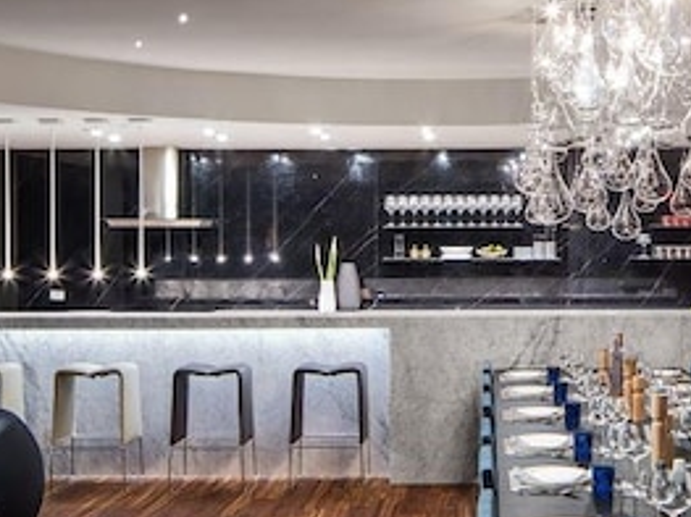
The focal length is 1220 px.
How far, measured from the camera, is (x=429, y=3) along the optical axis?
6.44 m

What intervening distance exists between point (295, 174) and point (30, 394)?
149 inches

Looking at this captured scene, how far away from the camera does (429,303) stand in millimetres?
11388

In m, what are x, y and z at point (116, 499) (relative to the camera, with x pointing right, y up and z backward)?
(-1.40, -1.48, -7.51)

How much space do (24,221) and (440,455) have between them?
521 centimetres

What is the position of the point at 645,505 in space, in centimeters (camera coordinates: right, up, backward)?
(94, -77, -382)

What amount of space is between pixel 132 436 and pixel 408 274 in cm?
398

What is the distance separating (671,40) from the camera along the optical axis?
17.2 ft

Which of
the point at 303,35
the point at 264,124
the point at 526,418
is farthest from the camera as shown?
the point at 264,124

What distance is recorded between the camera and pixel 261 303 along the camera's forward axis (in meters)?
11.3

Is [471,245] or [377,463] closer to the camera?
[377,463]

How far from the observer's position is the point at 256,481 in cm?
796

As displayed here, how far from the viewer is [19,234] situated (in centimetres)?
1129

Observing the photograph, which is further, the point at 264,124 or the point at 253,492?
the point at 264,124

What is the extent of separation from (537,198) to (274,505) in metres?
2.40

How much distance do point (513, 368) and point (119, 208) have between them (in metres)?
4.78

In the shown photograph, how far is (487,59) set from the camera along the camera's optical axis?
841cm

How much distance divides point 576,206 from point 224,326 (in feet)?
8.79

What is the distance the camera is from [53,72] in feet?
26.8

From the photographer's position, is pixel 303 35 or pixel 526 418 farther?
pixel 303 35

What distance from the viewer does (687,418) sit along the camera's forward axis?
5326 millimetres

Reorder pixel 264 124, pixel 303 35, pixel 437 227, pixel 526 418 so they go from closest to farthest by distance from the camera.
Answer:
pixel 526 418
pixel 303 35
pixel 264 124
pixel 437 227

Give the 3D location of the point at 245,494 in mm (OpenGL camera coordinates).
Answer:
(-618, -1465, -7582)
